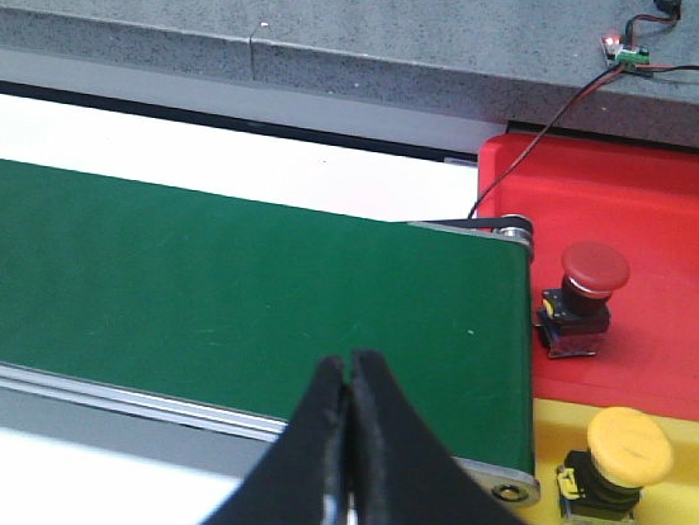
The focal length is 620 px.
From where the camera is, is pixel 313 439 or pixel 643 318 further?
pixel 643 318

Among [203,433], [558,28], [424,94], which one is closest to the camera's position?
[203,433]

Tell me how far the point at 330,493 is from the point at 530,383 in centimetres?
27.5

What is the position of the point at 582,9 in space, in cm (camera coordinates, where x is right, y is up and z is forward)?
(21.5, 23.3, 57.2)

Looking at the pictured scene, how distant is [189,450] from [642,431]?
0.770 ft

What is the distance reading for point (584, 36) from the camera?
53.5 centimetres

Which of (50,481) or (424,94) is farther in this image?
(424,94)

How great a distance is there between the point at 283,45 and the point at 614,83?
0.260m

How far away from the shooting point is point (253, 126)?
0.578m

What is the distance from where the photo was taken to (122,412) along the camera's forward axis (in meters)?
0.318

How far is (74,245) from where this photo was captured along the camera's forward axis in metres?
0.372

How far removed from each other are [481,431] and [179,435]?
0.172 metres

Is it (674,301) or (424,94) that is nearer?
(674,301)

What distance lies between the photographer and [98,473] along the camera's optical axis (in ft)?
1.154

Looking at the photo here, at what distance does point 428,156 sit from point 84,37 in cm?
31.6

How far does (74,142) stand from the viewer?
0.554 m

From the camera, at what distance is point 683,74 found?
493 mm

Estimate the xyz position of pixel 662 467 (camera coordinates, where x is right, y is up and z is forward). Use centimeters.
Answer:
(13.9, -9.0, 28.5)

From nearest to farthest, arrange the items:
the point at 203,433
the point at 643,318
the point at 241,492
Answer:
the point at 241,492 → the point at 203,433 → the point at 643,318

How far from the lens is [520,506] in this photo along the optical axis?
0.988 ft

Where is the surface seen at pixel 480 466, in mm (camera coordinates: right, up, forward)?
(59, -92, 291)

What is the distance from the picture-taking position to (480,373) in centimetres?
32.5

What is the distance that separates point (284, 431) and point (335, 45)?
0.461m
